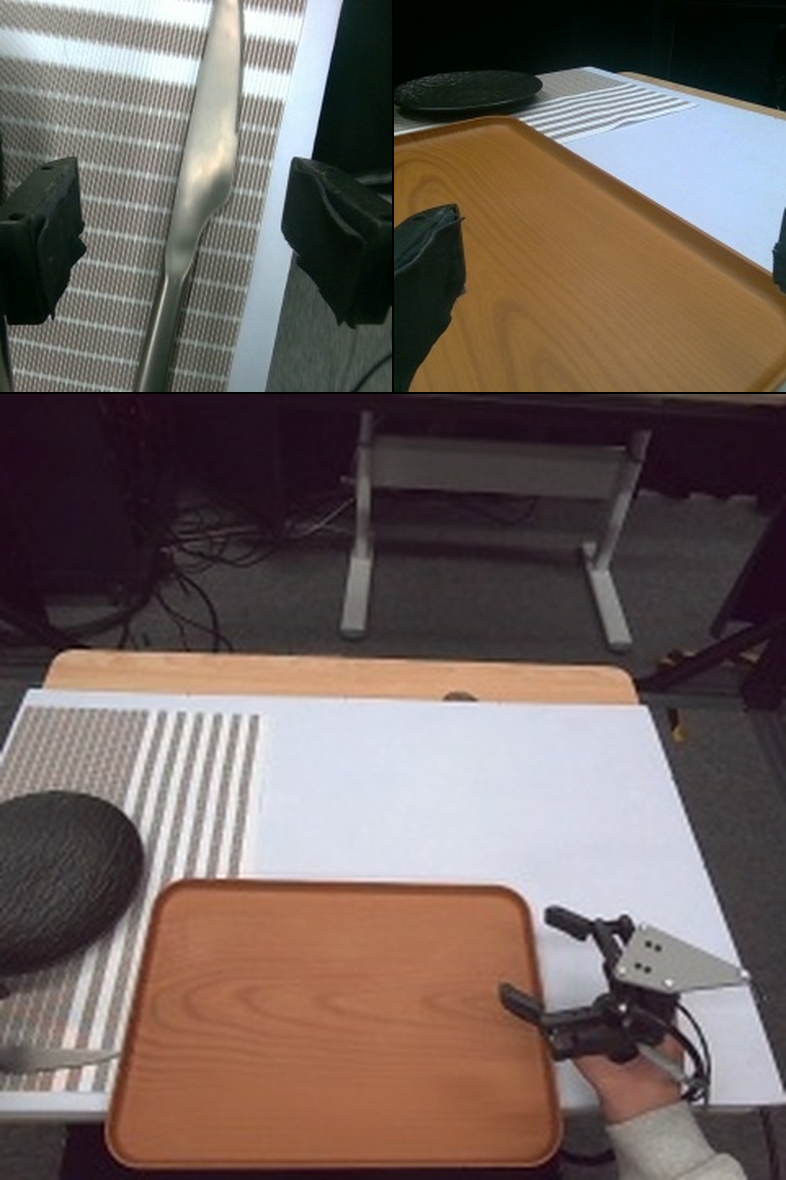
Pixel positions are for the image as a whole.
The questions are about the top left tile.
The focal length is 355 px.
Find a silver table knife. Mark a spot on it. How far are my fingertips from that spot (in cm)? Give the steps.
Where the fingertips would meet: at (190, 216), depth ≈ 11.2 cm
Silver table knife: at (205, 164), depth ≈ 13.6 cm
Forward = object depth - fingertip depth = 13.6 - 11.2 = 2.4 cm
Right of the fingertips ≈ 0.8 cm
Down from the fingertips ≈ -1.9 cm
Distance = √(forward² + right² + down²) = √(2.4² + 0.8² + (-1.9)²) = 3.2 cm
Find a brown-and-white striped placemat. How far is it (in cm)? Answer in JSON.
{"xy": [123, 98], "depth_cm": 13.8}
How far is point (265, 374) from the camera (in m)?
0.142
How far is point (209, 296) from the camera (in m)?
0.140
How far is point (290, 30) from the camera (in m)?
0.133
